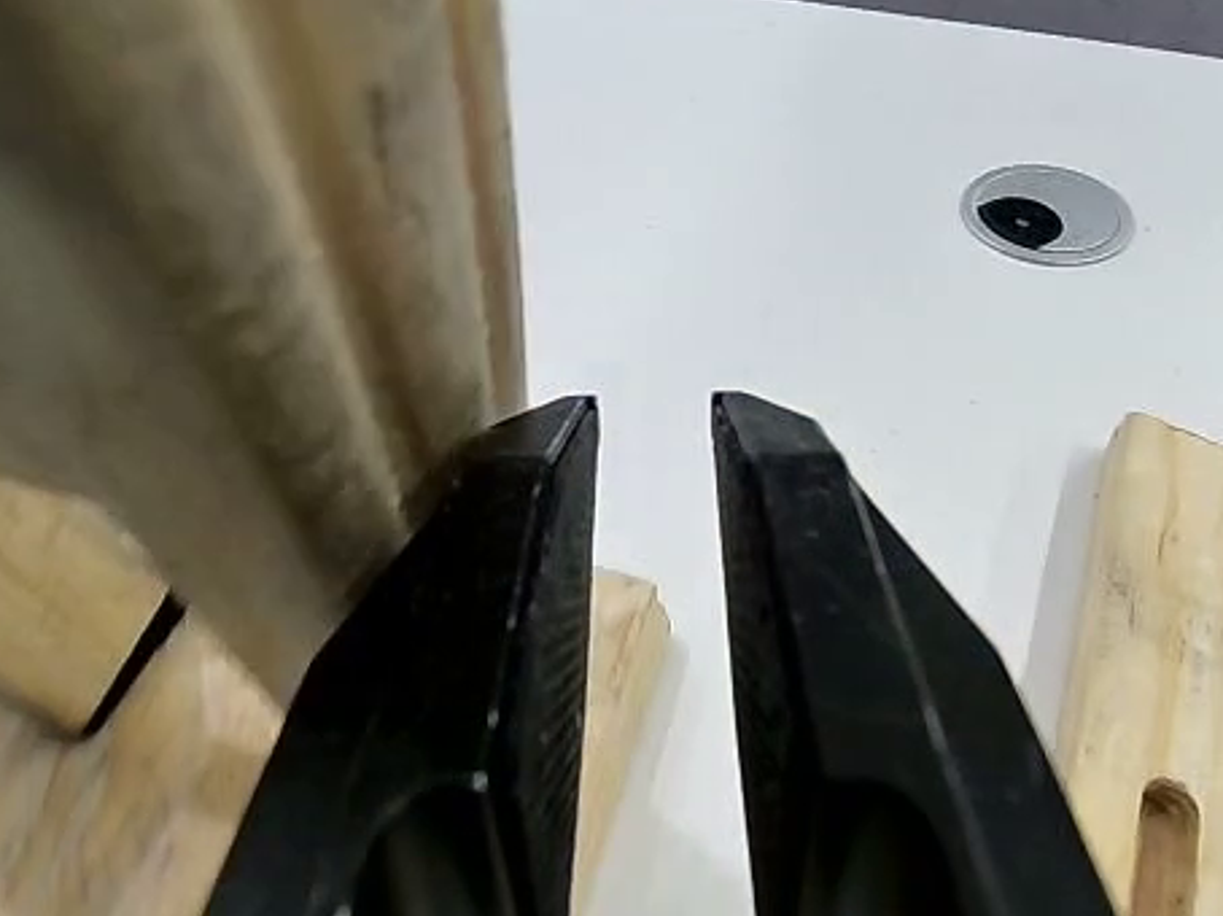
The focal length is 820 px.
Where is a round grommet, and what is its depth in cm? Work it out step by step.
Position in the image: (1043, 211)
Edge pixels: (963, 215), (1130, 215)
Size in the image = 1130 - 963 = 167 px
Real size ≈ 5.8 cm
Depth = focal length * real size / size in the image = 820 * 5.8 / 167 = 28.5 cm
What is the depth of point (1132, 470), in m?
0.206
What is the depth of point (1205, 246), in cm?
28.2
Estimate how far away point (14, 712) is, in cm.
17.8
